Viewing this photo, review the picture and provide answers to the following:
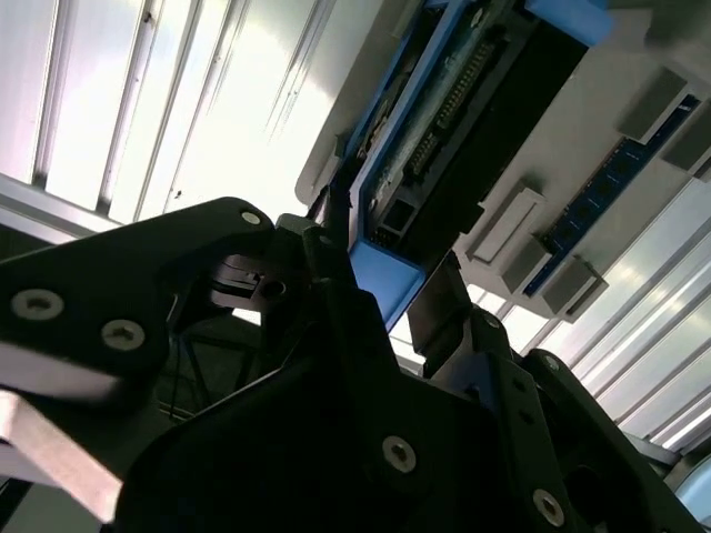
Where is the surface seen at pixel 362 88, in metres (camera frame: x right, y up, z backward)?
(0.005, 0.098, -0.243)

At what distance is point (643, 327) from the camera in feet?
1.07

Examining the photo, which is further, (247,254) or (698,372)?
(698,372)

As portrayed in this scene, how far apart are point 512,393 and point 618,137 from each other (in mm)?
225

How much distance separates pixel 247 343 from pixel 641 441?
42.73 inches

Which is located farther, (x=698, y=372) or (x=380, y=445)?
(x=698, y=372)

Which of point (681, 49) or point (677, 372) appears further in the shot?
point (677, 372)

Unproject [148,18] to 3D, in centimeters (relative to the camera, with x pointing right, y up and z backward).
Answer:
(-10.8, 13.0, -23.0)

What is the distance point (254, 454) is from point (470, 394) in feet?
0.17

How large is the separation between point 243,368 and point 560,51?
1351 millimetres

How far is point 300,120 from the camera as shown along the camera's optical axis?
0.839ft

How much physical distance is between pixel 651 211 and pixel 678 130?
0.05 meters

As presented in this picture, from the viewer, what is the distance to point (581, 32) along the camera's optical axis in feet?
0.29

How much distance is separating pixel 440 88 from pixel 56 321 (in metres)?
0.10

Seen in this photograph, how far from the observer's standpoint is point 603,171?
0.26m

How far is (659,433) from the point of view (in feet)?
1.25

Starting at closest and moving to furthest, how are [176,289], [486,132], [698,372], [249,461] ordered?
[249,461]
[176,289]
[486,132]
[698,372]

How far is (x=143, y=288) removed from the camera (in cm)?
7.2

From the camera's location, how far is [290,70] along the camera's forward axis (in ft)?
0.79

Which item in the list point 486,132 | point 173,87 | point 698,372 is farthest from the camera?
point 698,372

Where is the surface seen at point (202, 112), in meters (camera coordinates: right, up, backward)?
(-0.087, 0.088, -0.254)

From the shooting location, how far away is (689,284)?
1.012 feet

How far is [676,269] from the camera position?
11.92 inches
